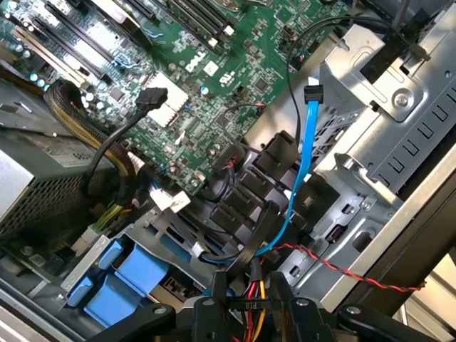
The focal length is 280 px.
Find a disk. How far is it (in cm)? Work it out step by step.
Pixel: (132, 274)
Opposite edges: (126, 259), (159, 282)
Apparent size = √((159 − 126)² + (282 − 259)²) = 40 px
True size ≈ 2.6 cm
Distance from the camera = focal length × true size / apparent size = 280 × 2.6 / 40 = 18.2 cm
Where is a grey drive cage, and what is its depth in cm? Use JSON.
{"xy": [399, 122], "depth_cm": 23.7}
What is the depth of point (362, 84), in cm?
23.4
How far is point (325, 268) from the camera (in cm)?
20.4
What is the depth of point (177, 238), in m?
0.244
